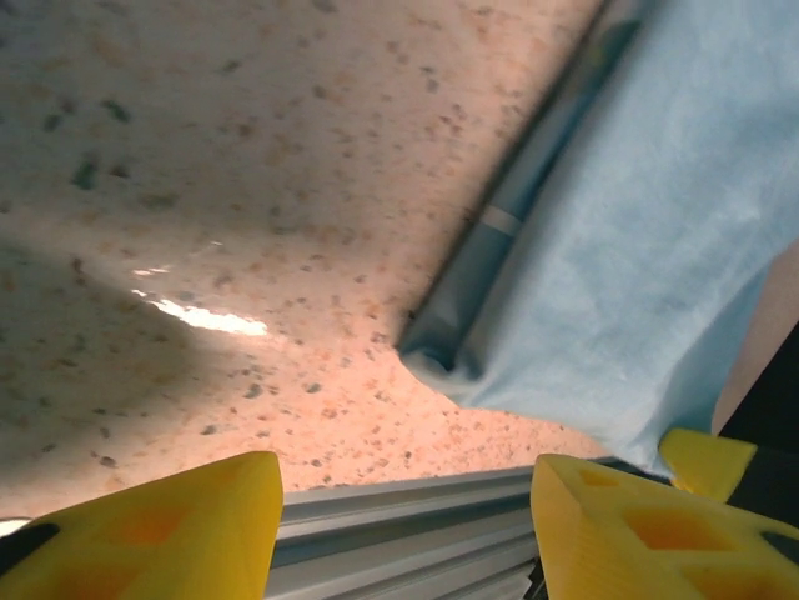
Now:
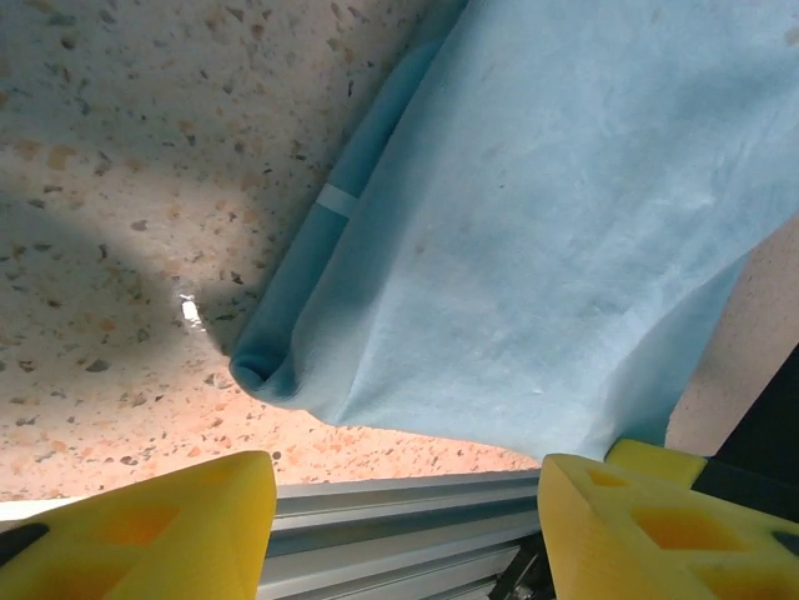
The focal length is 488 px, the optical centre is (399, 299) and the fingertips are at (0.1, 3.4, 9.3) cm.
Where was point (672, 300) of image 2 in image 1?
[725, 298]
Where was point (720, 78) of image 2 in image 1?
[768, 111]
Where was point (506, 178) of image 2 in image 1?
[609, 198]
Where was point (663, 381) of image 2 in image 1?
[711, 370]
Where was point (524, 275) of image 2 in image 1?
[615, 278]
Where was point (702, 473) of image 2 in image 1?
[751, 462]
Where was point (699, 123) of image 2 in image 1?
[753, 150]
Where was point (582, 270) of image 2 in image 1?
[658, 274]
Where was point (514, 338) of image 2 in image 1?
[607, 332]
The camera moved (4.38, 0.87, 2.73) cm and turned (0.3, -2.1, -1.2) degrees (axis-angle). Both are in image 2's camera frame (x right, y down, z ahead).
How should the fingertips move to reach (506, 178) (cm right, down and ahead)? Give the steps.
Match in image 1: (609, 198)
Lens distortion: small
Without the rotation = (609, 198) rotated by (-0.3, 2.1, 1.2) degrees = (632, 204)
Disparity in x = 632 - 506 = 126 px
Pixels from centre = 632 - 399 = 233 px
Depth = (focal length * move right - pixels from centre * move ahead) / disparity = (488 * 4.38 - 233 * 2.73) / 126 = (2137.44 - 636.09) / 126 = 1501.35 / 126 = 11.9 cm
Right of the camera = (x - centre x) * depth / focal length = (506 - 399) * 11.9 / 488 = 2.6 cm
Down from the camera = (y - centre y) * depth / focal length = (178 - 299) * 11.9 / 488 = -3.0 cm
From the fingertips = (right, down, depth) - fingertips = (2.6, -3.0, 11.9) - (0.1, 3.4, 9.3) = (2.5, -6.4, 2.6) cm
Between the fingers? no
